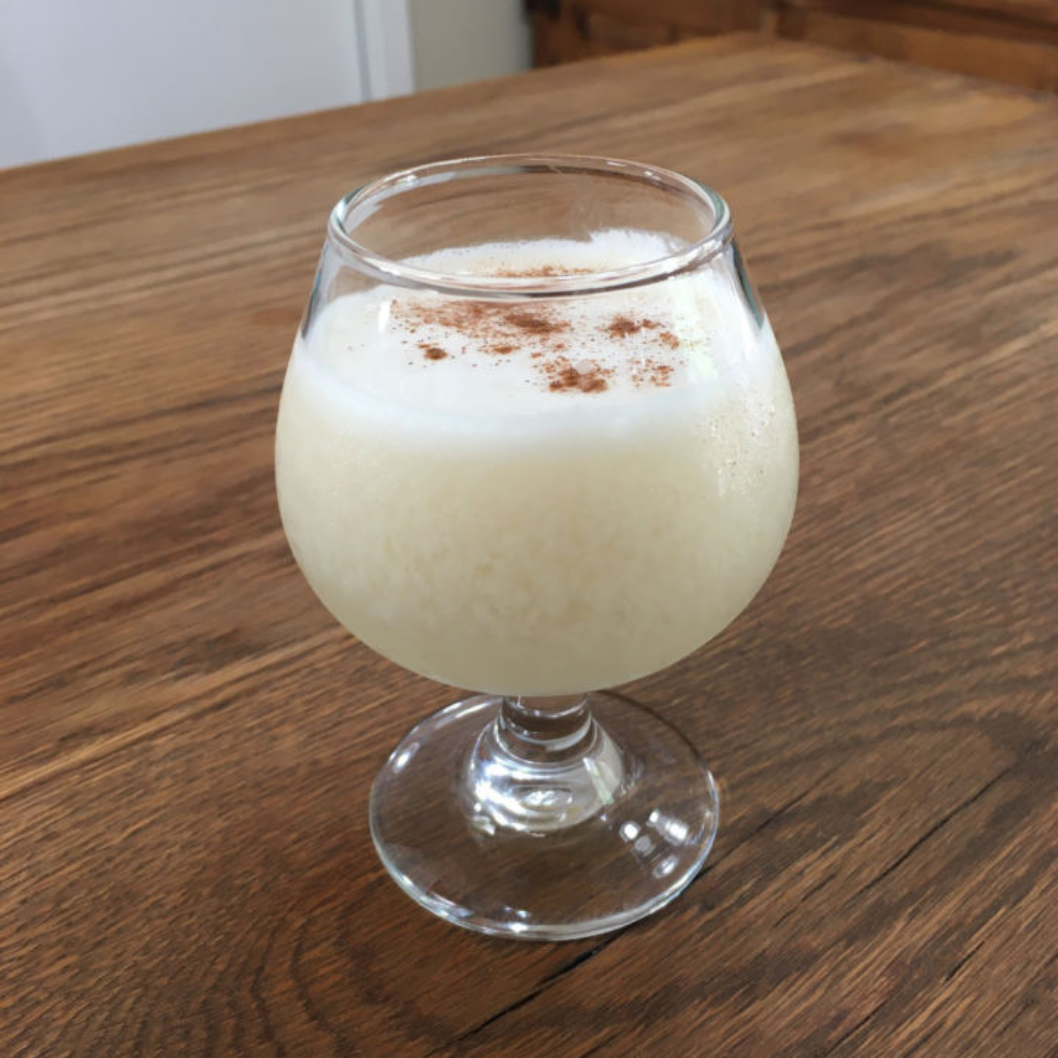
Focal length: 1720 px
1. I'm wondering whether the snifter glass is less wide than 32 mm.
no
2. the snifter glass vs the glass rim, which is bigger irl
Use a full sentence.
In reality, between the snifter glass and the glass rim, the bigger object is the snifter glass.
3. What's your best estimate of how long the glass foot is? Use a full sentence.
In real life, the glass foot is about 59 mm long.
4. What's the depth of the glass foot in this frame? Use a full sentence.
The distance between the camera and the glass foot comes out to 296 mm.
